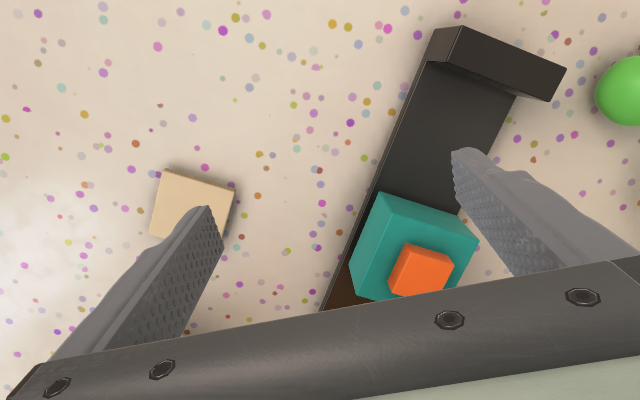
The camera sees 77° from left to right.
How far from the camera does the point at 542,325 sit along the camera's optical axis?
6.0 centimetres

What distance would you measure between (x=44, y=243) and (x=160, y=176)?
0.152 m

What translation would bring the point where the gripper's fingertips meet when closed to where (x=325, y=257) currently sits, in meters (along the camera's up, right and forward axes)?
(-0.065, 0.001, 0.276)

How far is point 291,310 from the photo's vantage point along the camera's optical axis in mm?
485

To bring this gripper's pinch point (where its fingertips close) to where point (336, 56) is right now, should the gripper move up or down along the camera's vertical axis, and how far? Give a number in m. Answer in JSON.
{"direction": "up", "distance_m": 0.138}

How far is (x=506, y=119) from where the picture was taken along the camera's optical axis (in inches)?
16.40

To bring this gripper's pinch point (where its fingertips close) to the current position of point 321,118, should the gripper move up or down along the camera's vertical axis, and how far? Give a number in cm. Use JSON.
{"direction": "up", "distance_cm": 8.3}

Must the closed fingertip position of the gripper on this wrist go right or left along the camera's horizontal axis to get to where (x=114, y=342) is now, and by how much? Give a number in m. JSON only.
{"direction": "left", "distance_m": 0.059}

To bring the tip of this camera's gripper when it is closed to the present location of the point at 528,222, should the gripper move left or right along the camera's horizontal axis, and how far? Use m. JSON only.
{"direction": "right", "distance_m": 0.050}

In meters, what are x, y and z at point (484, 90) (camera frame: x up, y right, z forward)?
(0.106, 0.159, 0.389)

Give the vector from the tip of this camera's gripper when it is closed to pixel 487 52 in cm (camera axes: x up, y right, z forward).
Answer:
(12.0, 12.9, 13.9)

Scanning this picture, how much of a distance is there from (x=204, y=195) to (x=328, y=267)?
0.530 ft

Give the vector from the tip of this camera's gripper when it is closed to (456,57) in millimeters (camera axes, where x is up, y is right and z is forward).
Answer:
(116, 105, 139)

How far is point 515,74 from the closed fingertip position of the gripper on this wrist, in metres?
0.238

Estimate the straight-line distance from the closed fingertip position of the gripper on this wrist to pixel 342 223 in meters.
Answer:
0.264

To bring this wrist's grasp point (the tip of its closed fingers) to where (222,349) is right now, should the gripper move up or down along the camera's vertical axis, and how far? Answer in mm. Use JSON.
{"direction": "down", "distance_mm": 26}

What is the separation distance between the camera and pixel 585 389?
1.91 inches

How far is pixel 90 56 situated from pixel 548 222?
1.333ft

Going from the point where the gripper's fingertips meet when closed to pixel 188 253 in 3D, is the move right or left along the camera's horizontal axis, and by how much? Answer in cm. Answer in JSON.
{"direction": "left", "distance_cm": 5.6}

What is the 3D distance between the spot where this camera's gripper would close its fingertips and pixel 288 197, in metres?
0.251
